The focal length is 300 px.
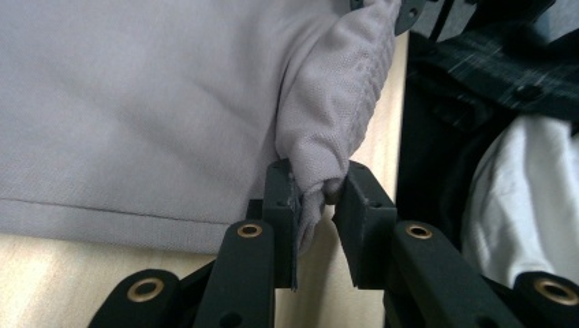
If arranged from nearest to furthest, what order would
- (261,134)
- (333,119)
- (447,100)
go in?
(333,119), (261,134), (447,100)

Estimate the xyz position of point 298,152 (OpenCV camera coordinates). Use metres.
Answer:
(0.003, -0.004, 0.088)

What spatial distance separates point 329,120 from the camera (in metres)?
0.087

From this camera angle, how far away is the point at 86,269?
0.312ft

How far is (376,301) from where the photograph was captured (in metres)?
0.106

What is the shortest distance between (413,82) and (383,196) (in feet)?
0.680

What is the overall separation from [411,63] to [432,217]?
0.428 feet

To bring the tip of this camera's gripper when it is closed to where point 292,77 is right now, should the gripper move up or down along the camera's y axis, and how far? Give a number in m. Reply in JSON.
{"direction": "up", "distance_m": 0.042}

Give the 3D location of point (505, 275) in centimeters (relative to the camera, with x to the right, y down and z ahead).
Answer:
(12.1, 6.2, 16.4)

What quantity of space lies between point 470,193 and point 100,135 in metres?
0.220

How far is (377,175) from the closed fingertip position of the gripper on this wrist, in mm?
26

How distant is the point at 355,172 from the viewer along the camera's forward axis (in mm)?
91

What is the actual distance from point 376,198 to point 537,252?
151 millimetres

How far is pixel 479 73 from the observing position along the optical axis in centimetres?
23.1

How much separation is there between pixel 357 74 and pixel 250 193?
5.0 cm

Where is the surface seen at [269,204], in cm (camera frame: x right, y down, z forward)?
(-0.5, 1.0, 7.6)

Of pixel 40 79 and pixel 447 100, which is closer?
pixel 40 79

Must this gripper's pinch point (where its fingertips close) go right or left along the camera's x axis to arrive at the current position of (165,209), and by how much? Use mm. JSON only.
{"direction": "left", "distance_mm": 49}

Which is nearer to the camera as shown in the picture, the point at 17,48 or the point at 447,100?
the point at 17,48

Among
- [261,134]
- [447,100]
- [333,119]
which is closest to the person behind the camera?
[333,119]

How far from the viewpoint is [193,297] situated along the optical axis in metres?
0.063

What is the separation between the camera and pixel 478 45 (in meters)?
0.270

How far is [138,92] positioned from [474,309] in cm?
11.9

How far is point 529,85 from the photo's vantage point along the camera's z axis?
215 millimetres

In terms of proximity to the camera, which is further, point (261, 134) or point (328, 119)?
point (261, 134)

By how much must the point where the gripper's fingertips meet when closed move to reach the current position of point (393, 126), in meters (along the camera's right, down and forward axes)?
(0.038, -0.025, 0.020)

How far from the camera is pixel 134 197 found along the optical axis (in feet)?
0.309
